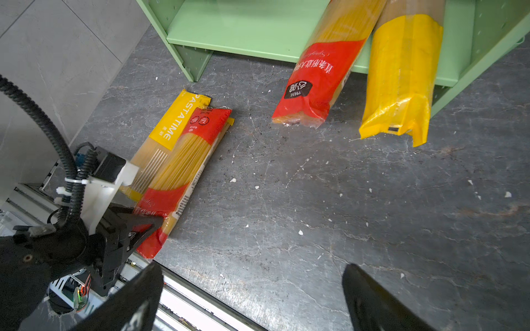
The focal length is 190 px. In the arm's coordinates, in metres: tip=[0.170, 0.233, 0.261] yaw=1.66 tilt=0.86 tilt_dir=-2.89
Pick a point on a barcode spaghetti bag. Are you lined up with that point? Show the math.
Barcode spaghetti bag: pixel (319, 76)
Where the gripper would land if it went straight down: (283, 253)
Gap right in the image ≈ 0.062 m
Gap up in the image ≈ 0.192 m
Image right, in the arm's axes = (cos(yaw), sin(yaw)) = (cos(1.66), sin(1.66)) = (-0.089, 0.996)
Image up, in the arm's axes = (-sin(yaw), cos(yaw)) = (-0.996, -0.089)
Move = gap right * image right + gap up * image up = 0.062 * (-0.089, 0.996) + 0.192 * (-0.996, -0.089) = (-0.197, 0.045) m
New position = tip + move = (0.170, 0.233) + (-0.197, 0.045) = (-0.027, 0.278) m
Length of the move = sqrt((-0.197)^2 + 0.045^2) = 0.202 m
Lined up (within 0.02 m)? 0.202 >= 0.02, so no
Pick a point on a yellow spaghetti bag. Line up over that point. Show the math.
Yellow spaghetti bag: pixel (409, 30)
Where the gripper would land if it went straight down: (283, 253)
Gap right in the image ≈ 0.174 m
Gap up in the image ≈ 0.239 m
Image right, in the arm's axes = (cos(yaw), sin(yaw)) = (cos(1.66), sin(1.66)) = (-0.089, 0.996)
Image up, in the arm's axes = (-sin(yaw), cos(yaw)) = (-0.996, -0.089)
Move = gap right * image right + gap up * image up = 0.174 * (-0.089, 0.996) + 0.239 * (-0.996, -0.089) = (-0.254, 0.152) m
New position = tip + move = (0.170, 0.233) + (-0.254, 0.152) = (-0.084, 0.385) m
Length of the move = sqrt((-0.254)^2 + 0.152^2) = 0.296 m
Lined up to begin with (within 0.02 m)? 0.296 >= 0.02, so no
